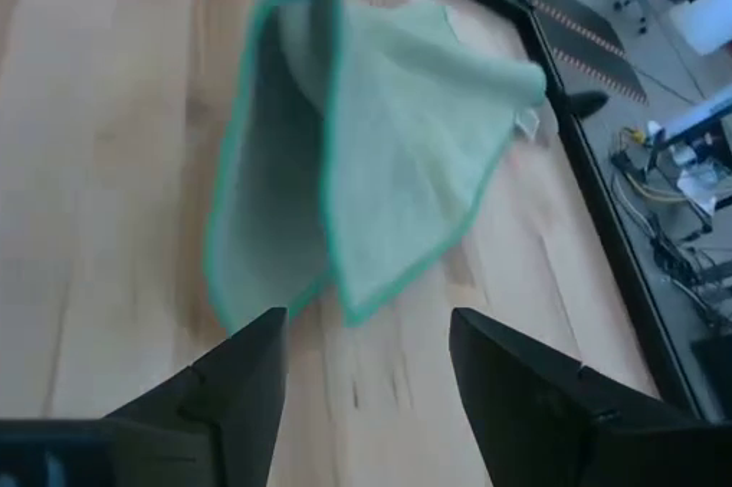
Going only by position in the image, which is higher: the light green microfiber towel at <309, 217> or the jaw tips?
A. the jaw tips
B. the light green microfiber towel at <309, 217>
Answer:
B. the light green microfiber towel at <309, 217>
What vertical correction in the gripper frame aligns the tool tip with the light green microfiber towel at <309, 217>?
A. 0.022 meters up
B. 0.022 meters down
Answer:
B. 0.022 meters down
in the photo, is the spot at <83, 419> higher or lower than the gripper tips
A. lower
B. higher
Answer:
A. lower
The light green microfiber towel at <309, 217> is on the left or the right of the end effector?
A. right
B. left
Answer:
B. left
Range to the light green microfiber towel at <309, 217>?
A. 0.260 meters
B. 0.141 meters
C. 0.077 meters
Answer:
A. 0.260 meters
